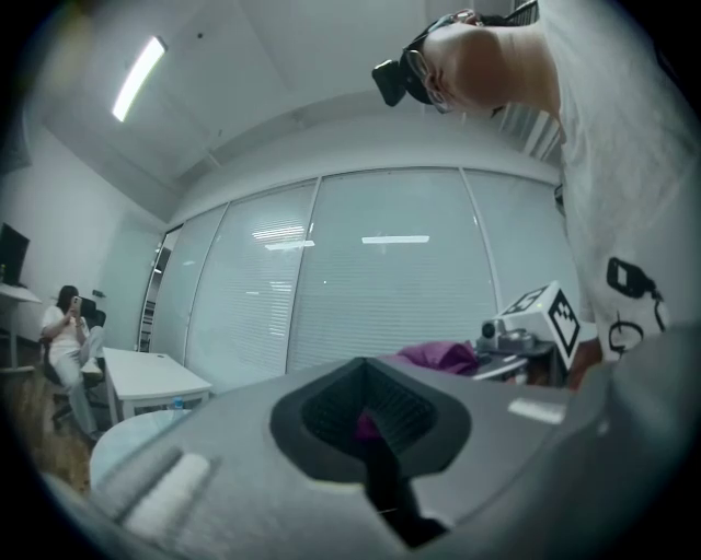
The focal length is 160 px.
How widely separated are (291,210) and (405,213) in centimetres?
85.7

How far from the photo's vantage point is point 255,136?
65.36 inches

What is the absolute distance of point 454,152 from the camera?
1.065 metres

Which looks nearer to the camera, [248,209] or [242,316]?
[242,316]

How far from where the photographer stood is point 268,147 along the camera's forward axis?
171.4 centimetres

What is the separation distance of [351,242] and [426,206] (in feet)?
1.787

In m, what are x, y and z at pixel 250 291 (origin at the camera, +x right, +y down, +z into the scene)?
(-0.732, 0.094, 1.027)

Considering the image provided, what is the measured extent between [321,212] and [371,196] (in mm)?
373

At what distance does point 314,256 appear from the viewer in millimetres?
1007

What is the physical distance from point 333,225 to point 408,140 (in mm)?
1107

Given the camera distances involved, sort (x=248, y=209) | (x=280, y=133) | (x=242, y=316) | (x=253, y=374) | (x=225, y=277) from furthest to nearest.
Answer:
1. (x=280, y=133)
2. (x=248, y=209)
3. (x=225, y=277)
4. (x=242, y=316)
5. (x=253, y=374)

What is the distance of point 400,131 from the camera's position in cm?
127.4

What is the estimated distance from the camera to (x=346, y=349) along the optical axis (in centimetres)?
79.1

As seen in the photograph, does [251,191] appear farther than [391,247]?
Yes

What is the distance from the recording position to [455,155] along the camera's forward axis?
1.051 metres

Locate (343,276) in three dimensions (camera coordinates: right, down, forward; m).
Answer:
(-0.072, -0.010, 0.925)

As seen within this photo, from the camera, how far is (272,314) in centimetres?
93.5
